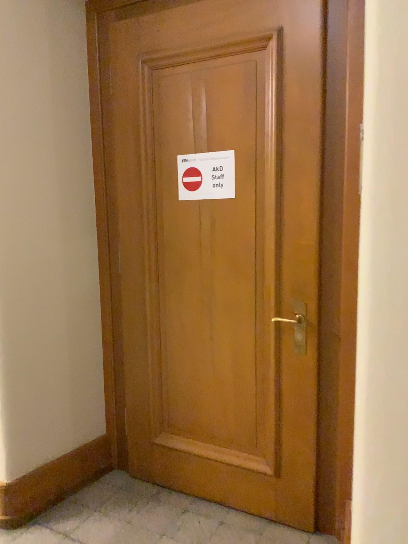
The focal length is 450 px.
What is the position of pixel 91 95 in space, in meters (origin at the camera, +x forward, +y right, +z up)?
(2.34, -0.58, 0.88)

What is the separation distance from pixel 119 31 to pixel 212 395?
1.86 m

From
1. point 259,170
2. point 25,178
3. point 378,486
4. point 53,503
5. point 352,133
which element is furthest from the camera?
point 53,503

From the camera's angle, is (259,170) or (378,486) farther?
(259,170)

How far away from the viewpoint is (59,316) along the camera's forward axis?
2.30 m

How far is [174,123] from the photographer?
7.00 ft

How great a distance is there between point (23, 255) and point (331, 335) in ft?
4.75

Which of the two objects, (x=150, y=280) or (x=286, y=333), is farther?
(x=150, y=280)

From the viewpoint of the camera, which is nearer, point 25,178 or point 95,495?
point 25,178

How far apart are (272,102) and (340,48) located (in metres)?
0.32

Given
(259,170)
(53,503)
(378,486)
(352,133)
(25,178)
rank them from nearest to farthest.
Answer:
1. (378,486)
2. (352,133)
3. (259,170)
4. (25,178)
5. (53,503)

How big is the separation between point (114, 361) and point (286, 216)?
1.29 m

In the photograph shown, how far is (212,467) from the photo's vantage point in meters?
2.27

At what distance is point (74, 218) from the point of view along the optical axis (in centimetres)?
235

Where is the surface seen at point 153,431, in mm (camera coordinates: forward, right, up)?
(2426, -270, -890)

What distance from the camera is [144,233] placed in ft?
7.45

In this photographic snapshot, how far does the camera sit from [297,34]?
5.97 ft

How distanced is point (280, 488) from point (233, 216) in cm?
129

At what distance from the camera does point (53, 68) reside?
219 cm

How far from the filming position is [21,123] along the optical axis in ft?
6.77

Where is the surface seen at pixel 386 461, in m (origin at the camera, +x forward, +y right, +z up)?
(1.30, 0.53, -0.56)

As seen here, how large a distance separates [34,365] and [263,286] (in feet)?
3.88

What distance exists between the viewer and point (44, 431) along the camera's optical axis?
7.50 feet
